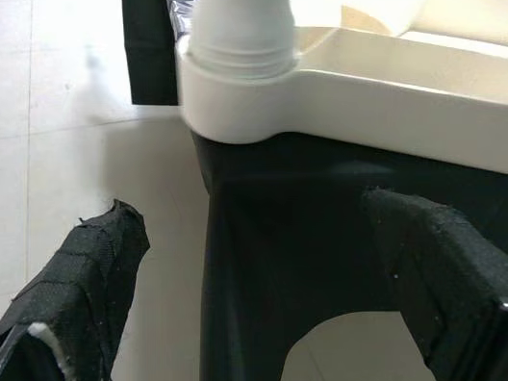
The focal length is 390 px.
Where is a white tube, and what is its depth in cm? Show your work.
Location: (242, 20)
Opposite edges: (195, 7), (289, 9)
Span in the image = √((289 − 195)² + (9 − 7)²) = 94 px
Actual span ≈ 4.1 cm
Depth = focal length × actual span / span in the image = 390 × 4.1 / 94 = 17.0 cm
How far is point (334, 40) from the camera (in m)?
0.224
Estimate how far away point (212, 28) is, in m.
0.165
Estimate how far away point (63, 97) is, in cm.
120.0
